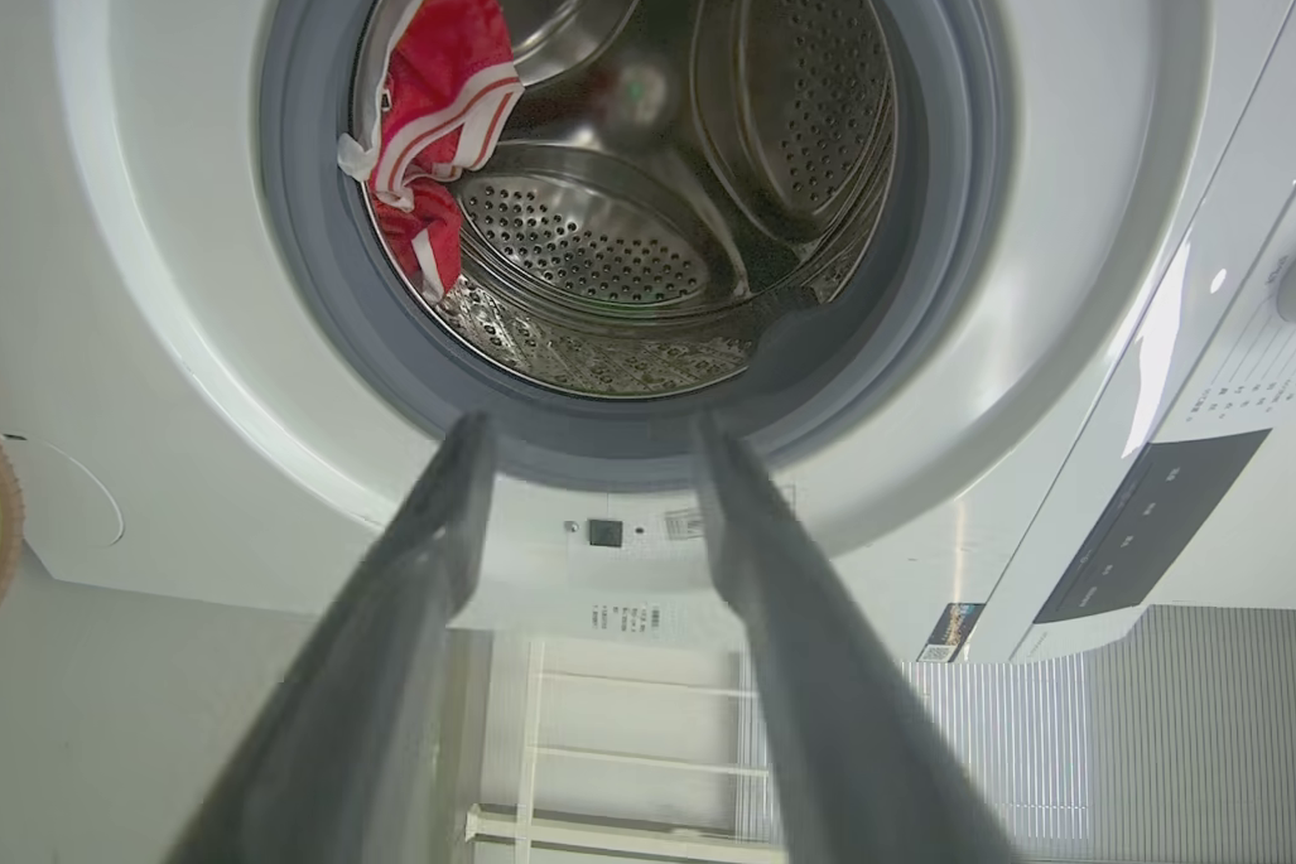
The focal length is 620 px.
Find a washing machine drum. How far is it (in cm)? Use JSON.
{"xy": [727, 199], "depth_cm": 67.2}
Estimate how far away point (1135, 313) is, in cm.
28.3
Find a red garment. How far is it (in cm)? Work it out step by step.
Location: (430, 124)
Endpoints: (361, 109), (490, 153)
Apparent size = √((490 − 361)² + (153 − 109)²) = 136 px
True size ≈ 8.7 cm
Depth = focal length × true size ÷ apparent size = 620 × 8.7 ÷ 136 = 39.7 cm
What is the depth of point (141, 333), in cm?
33.8
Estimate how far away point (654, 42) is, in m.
0.59
